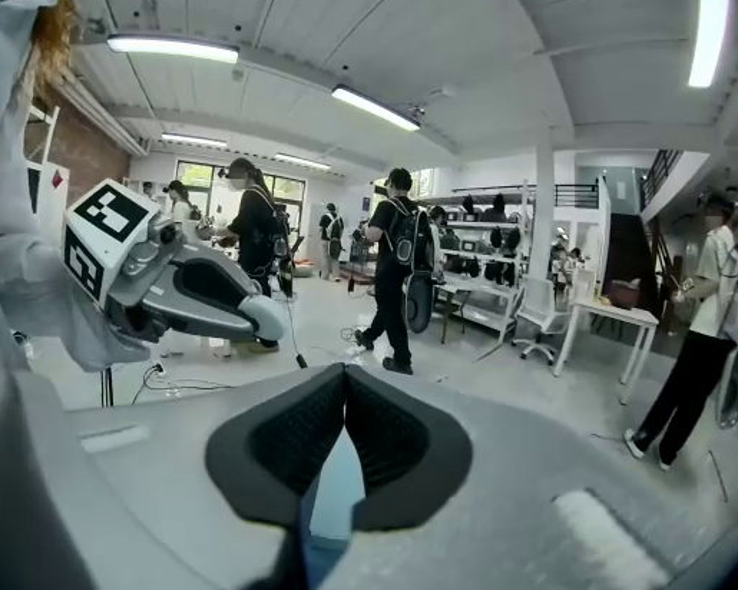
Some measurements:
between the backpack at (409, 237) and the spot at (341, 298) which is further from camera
The spot at (341, 298).
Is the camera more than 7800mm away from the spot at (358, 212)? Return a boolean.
False
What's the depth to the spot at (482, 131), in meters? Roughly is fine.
Roughly 2.25m.
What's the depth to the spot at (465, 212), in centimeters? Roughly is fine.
Roughly 267cm.
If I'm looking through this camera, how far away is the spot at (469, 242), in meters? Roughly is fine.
Roughly 2.70m.
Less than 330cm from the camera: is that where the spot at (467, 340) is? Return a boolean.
True
